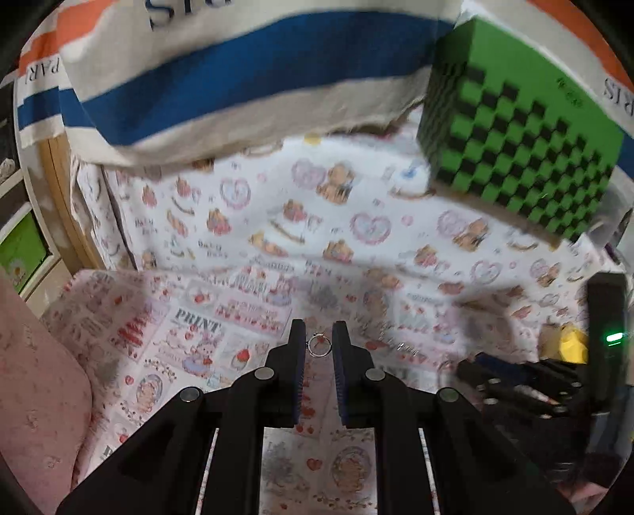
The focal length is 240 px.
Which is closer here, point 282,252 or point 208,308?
point 208,308

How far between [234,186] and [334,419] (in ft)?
0.710

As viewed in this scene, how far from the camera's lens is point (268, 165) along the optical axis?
7.63 inches

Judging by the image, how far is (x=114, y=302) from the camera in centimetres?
20.9

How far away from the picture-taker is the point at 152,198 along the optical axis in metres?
0.262

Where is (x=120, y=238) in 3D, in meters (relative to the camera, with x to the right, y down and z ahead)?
(-0.335, -0.044, 0.318)

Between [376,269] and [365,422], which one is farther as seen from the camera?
[376,269]

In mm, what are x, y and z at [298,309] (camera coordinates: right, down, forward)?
(-17, 43, 228)

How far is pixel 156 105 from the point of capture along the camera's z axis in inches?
5.23

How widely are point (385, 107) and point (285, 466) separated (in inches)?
11.59

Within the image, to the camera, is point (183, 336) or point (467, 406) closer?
point (467, 406)

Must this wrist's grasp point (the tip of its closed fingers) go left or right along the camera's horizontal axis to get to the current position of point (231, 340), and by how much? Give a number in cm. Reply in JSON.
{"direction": "left", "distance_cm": 7.4}

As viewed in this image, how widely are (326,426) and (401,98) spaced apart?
0.924 ft

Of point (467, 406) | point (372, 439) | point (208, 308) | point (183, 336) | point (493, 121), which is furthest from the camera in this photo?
point (208, 308)

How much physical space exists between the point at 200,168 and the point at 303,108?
118 mm

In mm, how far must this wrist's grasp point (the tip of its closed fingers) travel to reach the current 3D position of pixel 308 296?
112

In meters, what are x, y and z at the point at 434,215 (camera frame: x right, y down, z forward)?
(0.101, -0.041, 0.187)

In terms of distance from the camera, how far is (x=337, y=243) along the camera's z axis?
0.231 metres

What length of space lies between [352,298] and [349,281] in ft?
0.078

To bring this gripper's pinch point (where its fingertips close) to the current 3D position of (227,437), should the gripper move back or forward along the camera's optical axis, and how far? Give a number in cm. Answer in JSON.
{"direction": "back", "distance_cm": 8.4}

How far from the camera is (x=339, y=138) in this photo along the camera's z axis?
183 millimetres

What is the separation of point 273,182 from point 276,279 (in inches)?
4.06

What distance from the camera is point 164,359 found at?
6.92 inches

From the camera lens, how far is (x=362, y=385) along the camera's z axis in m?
0.075

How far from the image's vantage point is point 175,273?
0.246 metres

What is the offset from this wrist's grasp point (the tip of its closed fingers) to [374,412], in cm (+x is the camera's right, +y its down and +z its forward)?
(1.9, 1.2, -6.5)

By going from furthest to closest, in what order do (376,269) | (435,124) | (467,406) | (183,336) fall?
(376,269) > (183,336) > (435,124) > (467,406)
